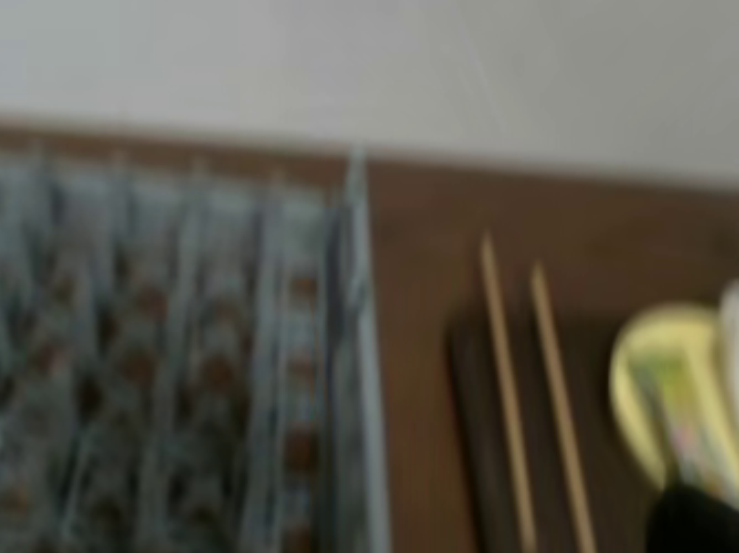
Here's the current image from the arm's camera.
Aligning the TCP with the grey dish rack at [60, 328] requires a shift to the left.
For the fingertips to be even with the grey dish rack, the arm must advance 33.2 centimetres.
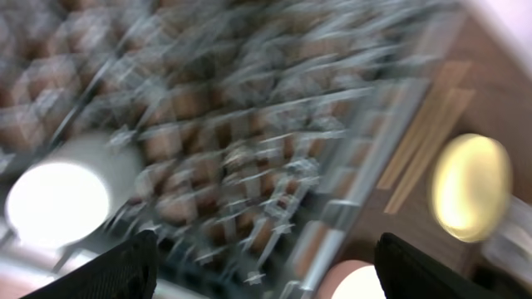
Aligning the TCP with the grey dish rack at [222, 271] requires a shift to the left.
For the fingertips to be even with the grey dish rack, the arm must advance 15.6 centimetres.
